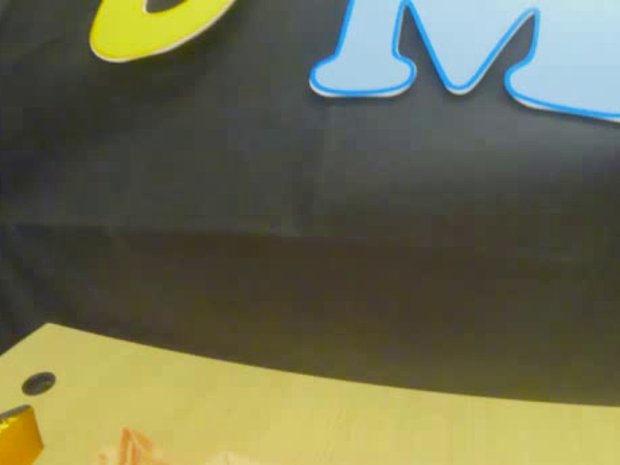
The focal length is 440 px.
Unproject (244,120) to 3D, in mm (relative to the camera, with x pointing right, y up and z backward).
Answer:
(-81, 143, -469)

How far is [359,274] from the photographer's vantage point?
17.56 inches

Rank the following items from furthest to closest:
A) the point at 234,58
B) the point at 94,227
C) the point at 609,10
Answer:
the point at 94,227, the point at 234,58, the point at 609,10

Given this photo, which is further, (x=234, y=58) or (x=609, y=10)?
(x=234, y=58)

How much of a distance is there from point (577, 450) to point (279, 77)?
53.9 cm

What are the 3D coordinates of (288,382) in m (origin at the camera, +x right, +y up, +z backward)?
(-0.031, -0.184, -0.456)

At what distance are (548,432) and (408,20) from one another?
50.7 cm

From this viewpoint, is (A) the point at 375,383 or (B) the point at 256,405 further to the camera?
(A) the point at 375,383

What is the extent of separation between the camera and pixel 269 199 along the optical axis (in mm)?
466

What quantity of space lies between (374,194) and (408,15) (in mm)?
224

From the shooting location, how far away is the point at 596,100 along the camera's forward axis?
344 millimetres

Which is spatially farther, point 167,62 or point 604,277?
point 167,62

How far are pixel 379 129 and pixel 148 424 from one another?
1.328 ft

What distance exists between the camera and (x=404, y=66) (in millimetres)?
406

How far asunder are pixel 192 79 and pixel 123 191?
7.00 inches

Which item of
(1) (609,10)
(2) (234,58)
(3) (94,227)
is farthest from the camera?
(3) (94,227)

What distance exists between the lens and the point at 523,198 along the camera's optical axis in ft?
1.256

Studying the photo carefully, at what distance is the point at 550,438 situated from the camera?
323 mm

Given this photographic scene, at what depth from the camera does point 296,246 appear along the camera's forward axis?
0.463 m

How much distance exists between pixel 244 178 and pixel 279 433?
30.0cm

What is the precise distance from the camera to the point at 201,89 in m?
0.484

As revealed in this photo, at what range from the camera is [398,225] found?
42.6 cm

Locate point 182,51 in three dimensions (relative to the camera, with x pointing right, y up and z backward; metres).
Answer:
(-0.181, 0.263, -0.487)
